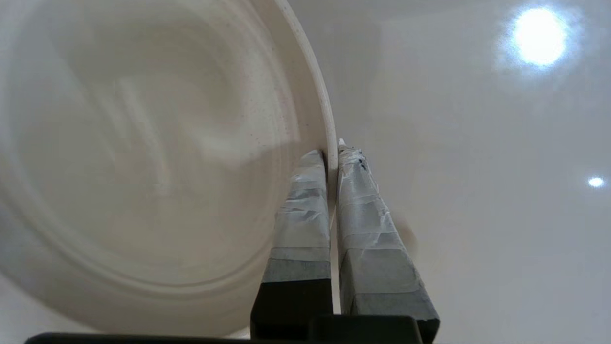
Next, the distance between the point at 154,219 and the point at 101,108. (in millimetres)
Close to 78 mm.

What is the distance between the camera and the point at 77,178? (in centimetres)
The camera is 19.9 cm from the point at 77,178.

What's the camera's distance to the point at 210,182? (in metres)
0.197 m.

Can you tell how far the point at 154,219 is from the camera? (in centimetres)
About 20.6 cm from the camera.

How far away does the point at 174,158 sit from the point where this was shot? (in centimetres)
Its depth is about 20.2 cm.

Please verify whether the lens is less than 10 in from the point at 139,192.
yep

